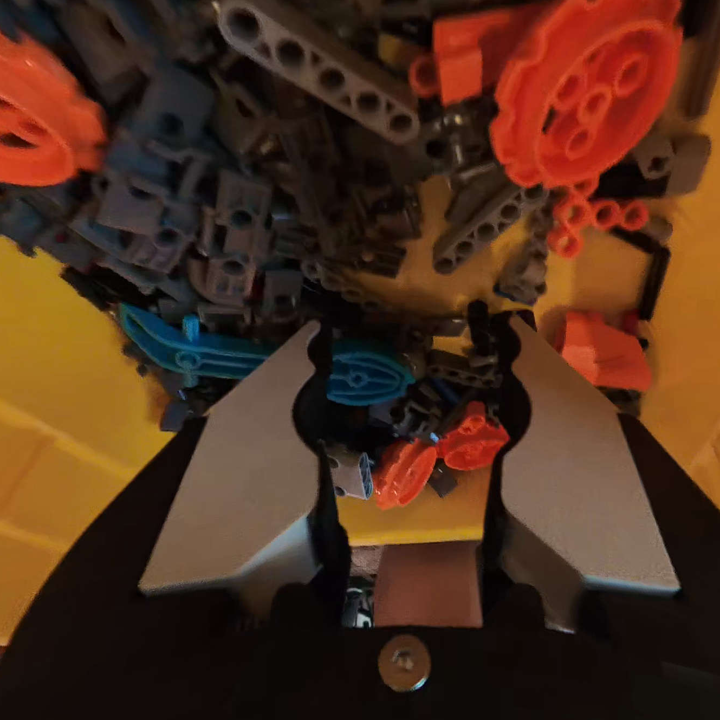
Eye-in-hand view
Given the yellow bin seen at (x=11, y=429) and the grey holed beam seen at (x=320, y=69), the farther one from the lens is the yellow bin.
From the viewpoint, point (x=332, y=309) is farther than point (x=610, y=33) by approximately 3.3 in.
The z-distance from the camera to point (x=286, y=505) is 3.0 in.
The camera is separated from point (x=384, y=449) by 7.6 in.
